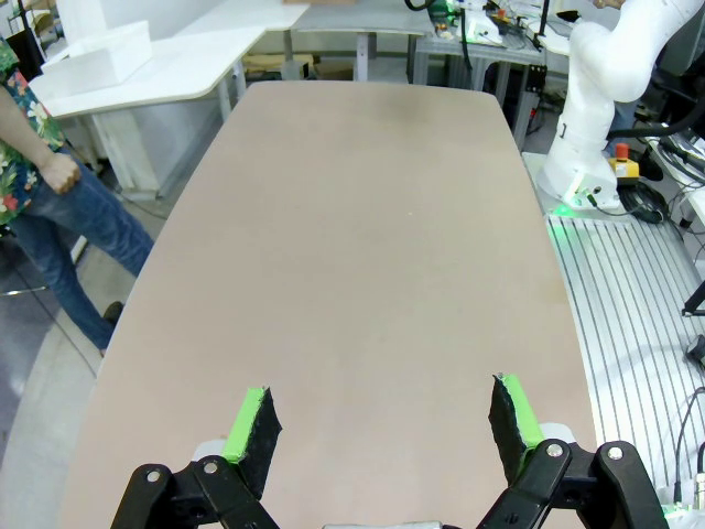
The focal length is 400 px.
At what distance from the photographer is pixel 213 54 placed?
3.596ft

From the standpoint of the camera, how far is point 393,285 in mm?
515

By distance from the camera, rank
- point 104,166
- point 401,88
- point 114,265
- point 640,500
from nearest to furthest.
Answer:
point 640,500 < point 401,88 < point 114,265 < point 104,166

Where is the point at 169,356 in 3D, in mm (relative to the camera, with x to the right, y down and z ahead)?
(-234, 85, 444)

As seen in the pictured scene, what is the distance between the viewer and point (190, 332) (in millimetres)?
467

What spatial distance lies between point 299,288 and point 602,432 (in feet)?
1.667

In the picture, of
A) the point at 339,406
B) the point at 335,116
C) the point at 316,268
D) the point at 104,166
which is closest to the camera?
the point at 339,406

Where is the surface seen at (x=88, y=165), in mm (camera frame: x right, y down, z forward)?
(-1831, -812, 2158)

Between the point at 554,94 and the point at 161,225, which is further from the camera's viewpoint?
the point at 554,94

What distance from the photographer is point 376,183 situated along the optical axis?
2.125 ft

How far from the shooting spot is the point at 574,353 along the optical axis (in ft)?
1.477

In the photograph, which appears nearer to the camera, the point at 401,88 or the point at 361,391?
the point at 361,391

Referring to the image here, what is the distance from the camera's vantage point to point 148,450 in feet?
1.216

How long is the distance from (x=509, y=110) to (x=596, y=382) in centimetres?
215.1

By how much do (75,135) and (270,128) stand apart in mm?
2158

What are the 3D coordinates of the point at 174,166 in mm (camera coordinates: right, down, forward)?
(-1118, -718, 2140)

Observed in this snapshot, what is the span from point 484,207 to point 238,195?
0.402m

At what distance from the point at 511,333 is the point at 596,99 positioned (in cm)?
54.4

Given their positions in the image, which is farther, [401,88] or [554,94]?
[554,94]

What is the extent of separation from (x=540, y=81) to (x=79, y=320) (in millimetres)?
2372

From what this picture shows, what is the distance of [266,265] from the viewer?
1.757 feet

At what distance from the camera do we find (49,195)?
30.01 inches

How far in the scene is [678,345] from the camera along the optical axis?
1.969 ft
